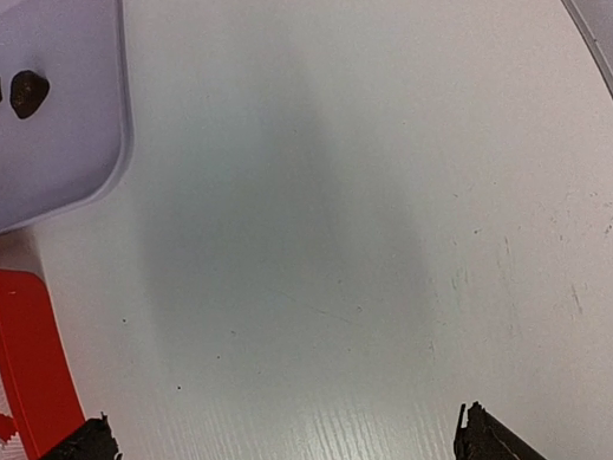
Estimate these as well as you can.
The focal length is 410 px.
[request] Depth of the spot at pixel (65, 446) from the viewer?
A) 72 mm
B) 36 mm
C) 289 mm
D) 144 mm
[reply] A
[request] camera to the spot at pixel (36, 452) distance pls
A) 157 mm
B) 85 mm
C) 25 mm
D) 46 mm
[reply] A
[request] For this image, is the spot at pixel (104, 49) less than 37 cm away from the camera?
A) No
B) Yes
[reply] B
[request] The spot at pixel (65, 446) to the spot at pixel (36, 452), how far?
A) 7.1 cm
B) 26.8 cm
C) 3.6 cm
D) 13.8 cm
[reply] D
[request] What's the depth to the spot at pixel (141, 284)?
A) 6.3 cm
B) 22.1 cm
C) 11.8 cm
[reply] B
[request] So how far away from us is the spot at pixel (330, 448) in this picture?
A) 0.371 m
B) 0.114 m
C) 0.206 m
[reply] C
